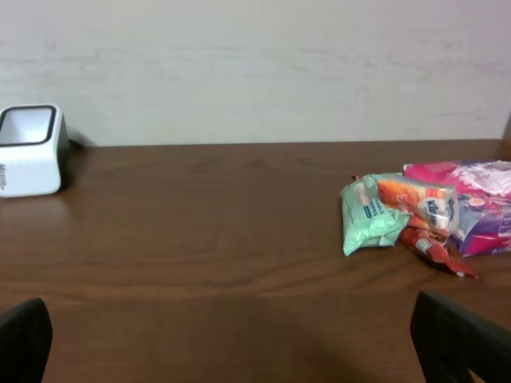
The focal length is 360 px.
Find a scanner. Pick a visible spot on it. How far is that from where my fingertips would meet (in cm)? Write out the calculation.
Where the fingertips would meet: pixel (223, 329), depth ≈ 9.5 cm
Scanner: pixel (24, 149), depth ≈ 43.1 cm
Forward = object depth - fingertip depth = 43.1 - 9.5 = 33.6 cm
Right of the fingertips ≈ -24.1 cm
Down from the fingertips ≈ -9.3 cm
Total distance = sqrt(forward^2 + right^2 + down^2) = sqrt(33.6^2 + (-24.1)^2 + (-9.3)^2) = 42.4 cm
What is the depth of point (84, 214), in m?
0.43
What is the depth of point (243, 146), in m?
0.61
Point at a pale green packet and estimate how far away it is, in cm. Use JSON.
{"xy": [371, 210], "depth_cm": 37.9}
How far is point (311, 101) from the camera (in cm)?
58.7
